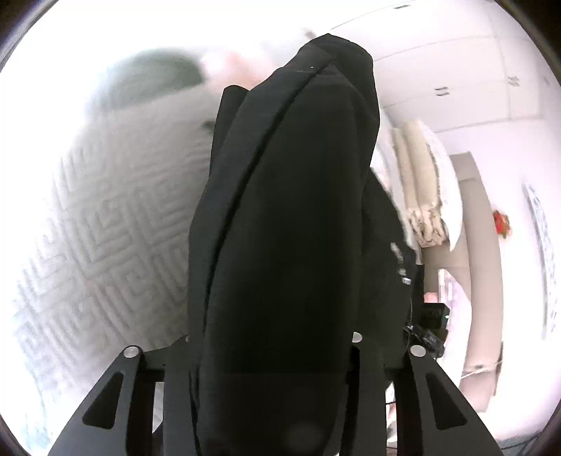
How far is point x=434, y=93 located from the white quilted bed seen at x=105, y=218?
2303 millimeters

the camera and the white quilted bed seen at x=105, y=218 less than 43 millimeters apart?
no

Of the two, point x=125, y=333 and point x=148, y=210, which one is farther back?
point x=148, y=210

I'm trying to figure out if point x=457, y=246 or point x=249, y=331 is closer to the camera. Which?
point x=249, y=331

